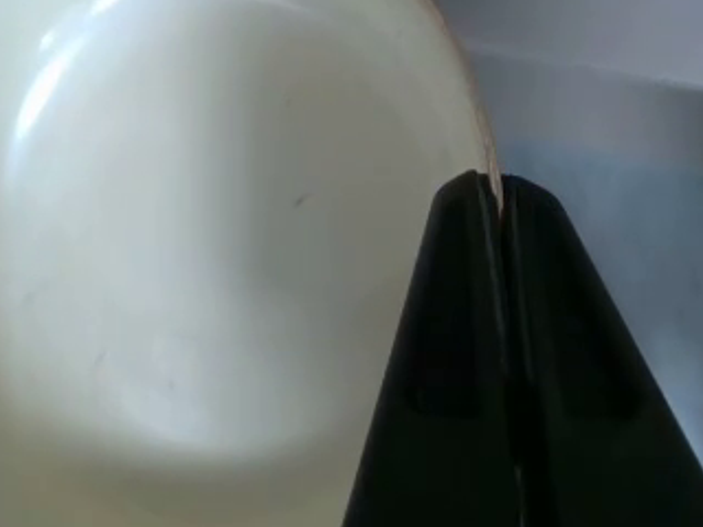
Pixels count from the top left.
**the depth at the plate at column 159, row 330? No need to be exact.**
around 8 inches

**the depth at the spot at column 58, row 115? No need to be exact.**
around 8 inches

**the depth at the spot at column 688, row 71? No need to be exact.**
around 16 inches

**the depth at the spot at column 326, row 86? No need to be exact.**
around 7 inches

